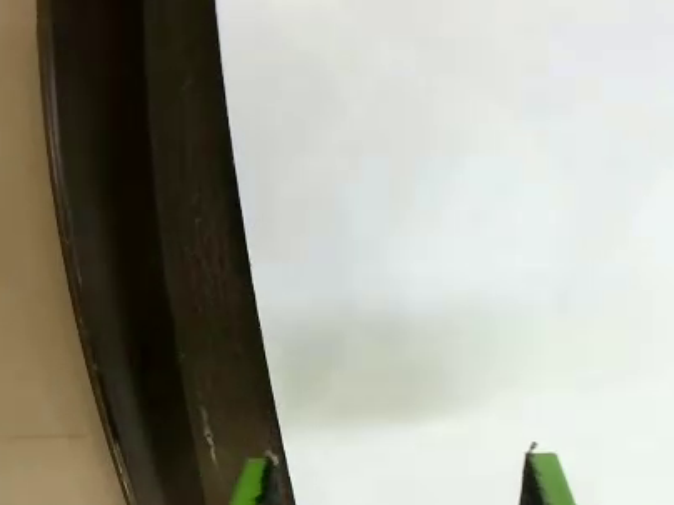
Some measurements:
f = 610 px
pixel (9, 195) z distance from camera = 14.7 cm
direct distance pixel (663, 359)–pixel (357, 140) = 13.9 cm
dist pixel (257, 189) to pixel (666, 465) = 20.4 cm
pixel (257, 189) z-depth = 15.1 cm
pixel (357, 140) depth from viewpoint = 15.1 cm
